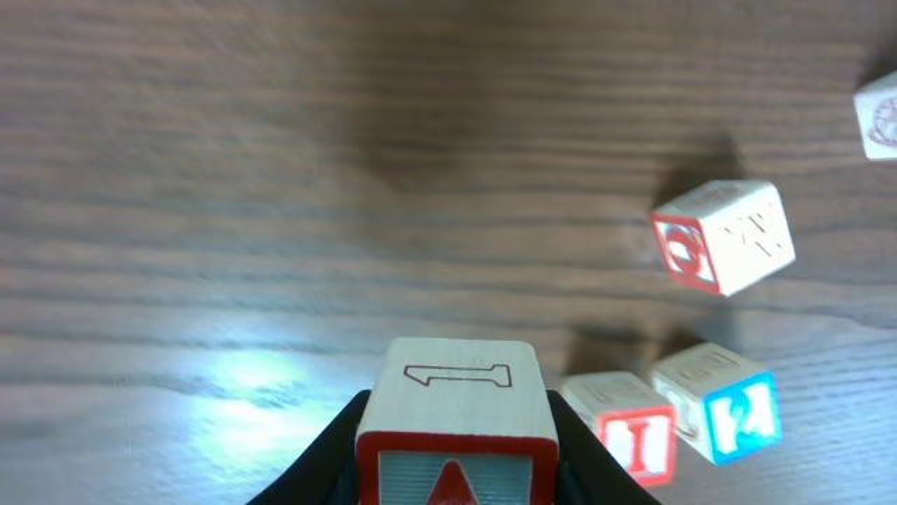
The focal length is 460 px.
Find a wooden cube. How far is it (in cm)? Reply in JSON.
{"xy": [721, 226], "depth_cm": 15.1}
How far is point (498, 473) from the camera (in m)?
0.068
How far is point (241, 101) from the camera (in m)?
0.146
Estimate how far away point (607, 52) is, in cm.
16.6
